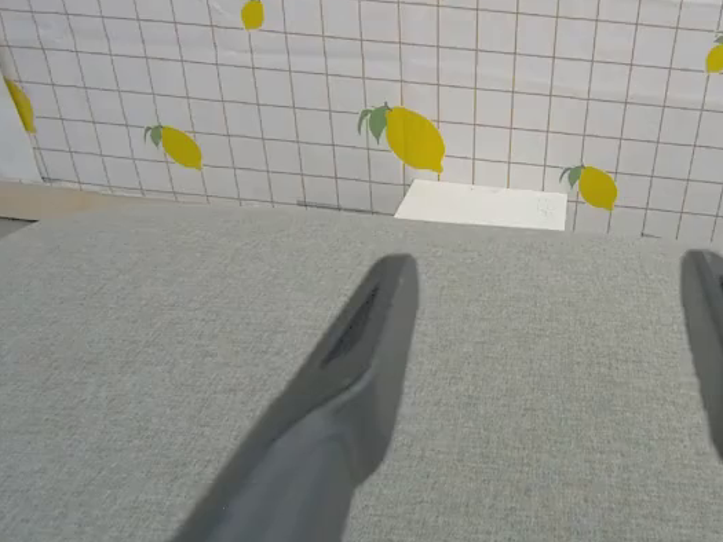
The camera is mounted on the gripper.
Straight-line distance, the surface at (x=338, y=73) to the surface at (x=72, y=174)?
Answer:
About 0.471m apart.
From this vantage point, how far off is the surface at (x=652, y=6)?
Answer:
Approximately 0.731m.
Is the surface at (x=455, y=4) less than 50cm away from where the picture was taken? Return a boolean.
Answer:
False
